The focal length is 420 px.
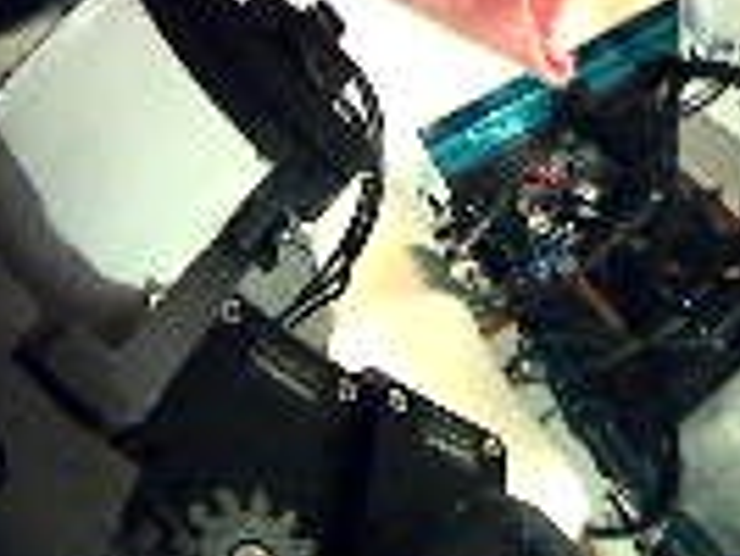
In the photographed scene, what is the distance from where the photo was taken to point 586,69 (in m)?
0.35

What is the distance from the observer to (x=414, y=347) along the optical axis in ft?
0.83

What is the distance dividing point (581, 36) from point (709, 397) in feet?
1.98

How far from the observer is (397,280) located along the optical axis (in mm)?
285

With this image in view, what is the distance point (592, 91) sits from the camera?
0.37 m

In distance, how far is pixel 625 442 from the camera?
0.64 meters

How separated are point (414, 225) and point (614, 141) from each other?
21.8 centimetres

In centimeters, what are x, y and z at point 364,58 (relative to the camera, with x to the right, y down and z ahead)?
(-1.0, -14.2, 26.1)

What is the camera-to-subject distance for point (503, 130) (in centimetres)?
39.3

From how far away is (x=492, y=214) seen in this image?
1.598 feet

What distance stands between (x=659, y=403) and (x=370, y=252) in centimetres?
58.1

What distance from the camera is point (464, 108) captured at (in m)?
0.36

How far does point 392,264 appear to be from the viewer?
293 mm

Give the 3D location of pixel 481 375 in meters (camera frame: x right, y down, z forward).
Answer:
(0.059, 0.057, 0.247)

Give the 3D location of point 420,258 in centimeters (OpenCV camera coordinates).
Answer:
(3.4, -1.3, 30.3)

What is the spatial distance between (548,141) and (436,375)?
0.30m

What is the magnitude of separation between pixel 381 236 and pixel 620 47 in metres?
0.31
